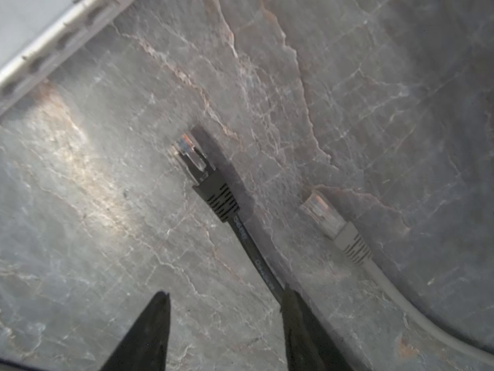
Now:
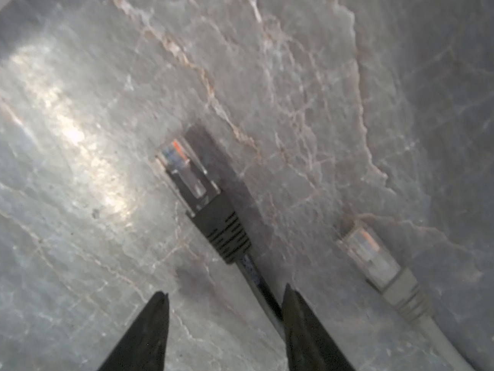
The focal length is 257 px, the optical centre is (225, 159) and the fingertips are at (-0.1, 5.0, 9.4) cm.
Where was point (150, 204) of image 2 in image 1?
[166, 184]
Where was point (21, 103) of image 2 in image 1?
[79, 115]
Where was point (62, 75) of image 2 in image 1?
[108, 95]
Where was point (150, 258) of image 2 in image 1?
[165, 226]
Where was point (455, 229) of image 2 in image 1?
[384, 194]
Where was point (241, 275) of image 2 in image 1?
[233, 235]
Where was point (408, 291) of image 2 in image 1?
[352, 239]
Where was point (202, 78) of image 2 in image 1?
[201, 94]
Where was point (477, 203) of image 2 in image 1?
[396, 174]
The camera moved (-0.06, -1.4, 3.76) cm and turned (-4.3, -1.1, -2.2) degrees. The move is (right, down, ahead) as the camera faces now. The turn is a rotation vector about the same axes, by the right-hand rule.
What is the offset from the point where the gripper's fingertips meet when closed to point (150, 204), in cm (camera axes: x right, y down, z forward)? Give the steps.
Same point in image 1: (166, 184)
Lens distortion: small
Without the rotation = (166, 184) rotated by (4.3, 1.1, 2.2) degrees = (171, 162)
Disparity in y = 162 - 204 = -42 px
Pixels from centre = 162 - 159 = 3 px
Depth = (focal length * move down - pixels from centre * move ahead) / disparity = (257 * (-1.4) - 3 * 3.76) / (-42) = (-359.8 - 11.28) / (-42) = -371.08 / (-42) = 8.8 cm
Right of the camera = (x - centre x) * depth / focal length = (150 - 225) * 8.8 / 257 = -2.6 cm
Down from the camera = (y - centre y) * depth / focal length = (204 - 159) * 8.8 / 257 = 1.5 cm
Offset = (right, down, depth) - fingertips = (-2.6, 1.5, 8.8) - (-0.1, 5.0, 9.4) = (-2.5, -3.5, -0.6) cm
Between the fingers? no
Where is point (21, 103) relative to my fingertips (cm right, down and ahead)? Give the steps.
Same point in image 1: (79, 115)
Lens distortion: small
Without the rotation = (79, 115) rotated by (4.3, 1.1, 2.2) degrees = (85, 90)
Disparity in x = 85 - 21 = 64 px
Pixels from centre = 85 - 225 = -140 px
Depth = (focal length * move right - pixels from centre * move ahead) / disparity = (257 * (-0.06) - (-140) * 3.76) / 64 = (-15.42 - (-526.4)) / 64 = 510.98 / 64 = 8.0 cm
Right of the camera = (x - centre x) * depth / focal length = (21 - 225) * 8.0 / 257 = -6.4 cm
Down from the camera = (y - centre y) * depth / focal length = (103 - 159) * 8.0 / 257 = -1.7 cm
Offset = (right, down, depth) - fingertips = (-6.4, -1.7, 8.0) - (-0.1, 5.0, 9.4) = (-6.3, -6.7, -1.4) cm
Between the fingers? no
